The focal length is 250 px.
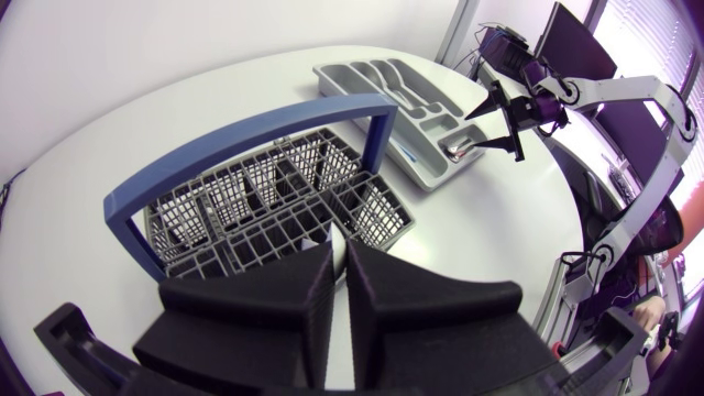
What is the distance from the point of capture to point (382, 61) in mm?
598

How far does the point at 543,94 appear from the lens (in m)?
0.326

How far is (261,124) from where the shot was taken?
0.123 m

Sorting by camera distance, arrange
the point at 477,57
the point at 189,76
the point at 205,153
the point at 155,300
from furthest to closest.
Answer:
the point at 477,57
the point at 189,76
the point at 155,300
the point at 205,153

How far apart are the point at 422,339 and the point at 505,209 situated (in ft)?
1.656

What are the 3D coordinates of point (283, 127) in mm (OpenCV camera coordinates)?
(-31, -27, 127)

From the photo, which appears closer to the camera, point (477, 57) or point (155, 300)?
point (155, 300)

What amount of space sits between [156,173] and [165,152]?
1.140 feet

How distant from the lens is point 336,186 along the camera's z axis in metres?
0.225

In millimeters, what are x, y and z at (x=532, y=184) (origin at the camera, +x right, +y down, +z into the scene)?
(492, 13, 505)

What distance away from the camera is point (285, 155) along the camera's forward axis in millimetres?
243

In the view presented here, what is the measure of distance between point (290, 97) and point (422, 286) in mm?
522

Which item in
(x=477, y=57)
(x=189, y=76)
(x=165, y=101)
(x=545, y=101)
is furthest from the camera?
(x=477, y=57)

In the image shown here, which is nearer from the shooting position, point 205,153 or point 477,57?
point 205,153

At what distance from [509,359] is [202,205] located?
0.222 meters

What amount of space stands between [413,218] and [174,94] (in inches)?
22.27

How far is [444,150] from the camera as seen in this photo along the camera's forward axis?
19.03 inches

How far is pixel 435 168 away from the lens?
0.441 m

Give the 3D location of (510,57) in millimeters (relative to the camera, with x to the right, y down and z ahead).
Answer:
(895, -643, 981)

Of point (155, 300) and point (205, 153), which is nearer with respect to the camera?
point (205, 153)

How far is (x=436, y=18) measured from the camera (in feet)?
3.245

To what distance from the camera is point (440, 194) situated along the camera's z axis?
417mm

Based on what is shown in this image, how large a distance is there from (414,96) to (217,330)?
0.617 meters
